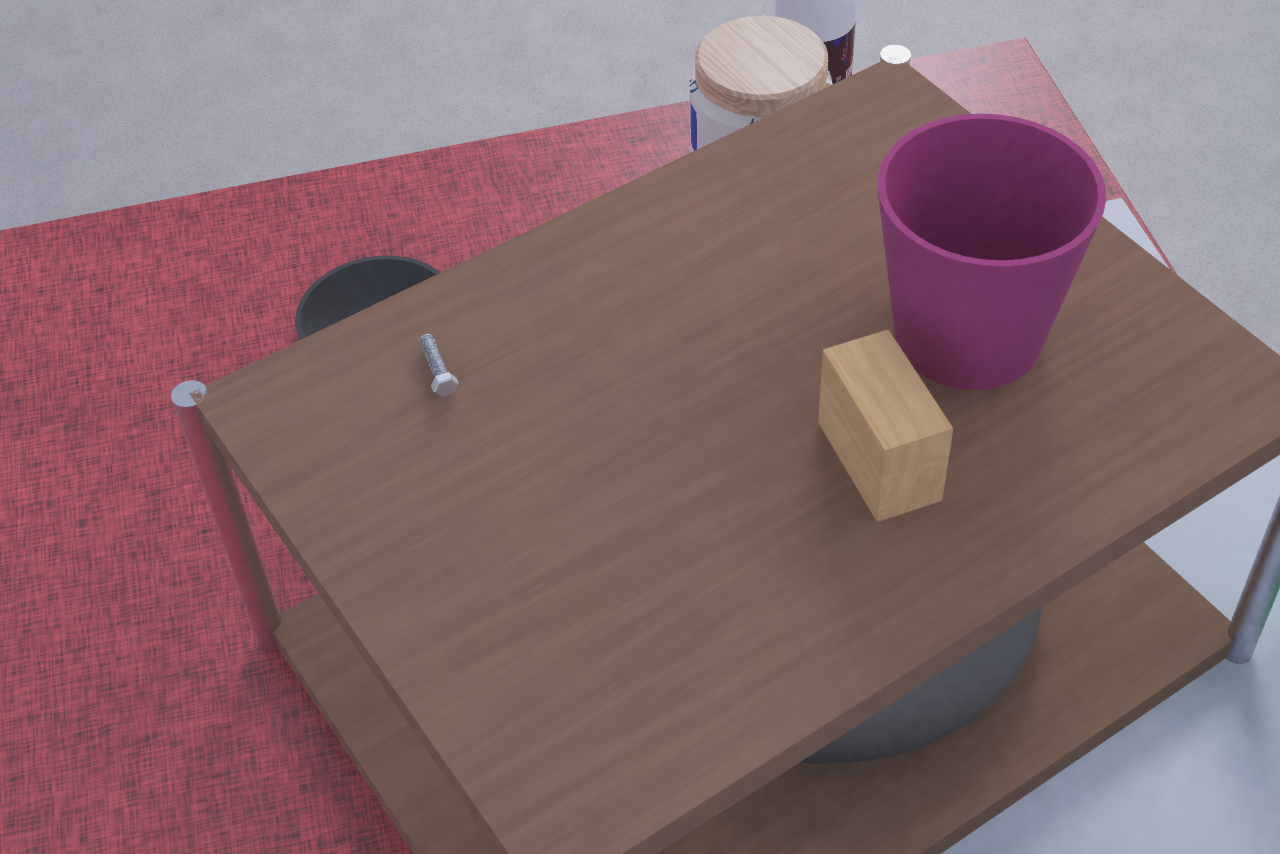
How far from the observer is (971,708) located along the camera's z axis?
2.609ft

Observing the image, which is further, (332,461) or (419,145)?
(419,145)

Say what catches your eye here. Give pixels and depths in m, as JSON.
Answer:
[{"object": "bolt", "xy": [438, 368], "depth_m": 0.725}, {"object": "cup", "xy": [984, 215], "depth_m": 0.728}]

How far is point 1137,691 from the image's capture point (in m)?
0.814

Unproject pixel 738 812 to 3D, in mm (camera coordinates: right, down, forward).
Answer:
(43, 169, 781)

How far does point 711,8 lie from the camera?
7.881ft

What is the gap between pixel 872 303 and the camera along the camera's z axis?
29.55 inches

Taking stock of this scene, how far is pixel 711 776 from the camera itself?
1.994ft

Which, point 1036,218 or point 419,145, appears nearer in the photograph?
point 1036,218

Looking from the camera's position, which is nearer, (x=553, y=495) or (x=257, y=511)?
(x=553, y=495)

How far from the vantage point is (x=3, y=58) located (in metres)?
2.383

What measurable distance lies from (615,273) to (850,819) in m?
0.258

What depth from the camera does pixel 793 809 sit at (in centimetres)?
78.1

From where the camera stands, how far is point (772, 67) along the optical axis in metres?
0.945

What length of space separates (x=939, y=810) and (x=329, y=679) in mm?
285

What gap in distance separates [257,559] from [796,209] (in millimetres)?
290

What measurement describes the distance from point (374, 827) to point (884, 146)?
1.262 ft

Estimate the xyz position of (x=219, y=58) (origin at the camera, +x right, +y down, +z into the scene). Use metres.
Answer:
(-0.558, -0.489, 2.368)
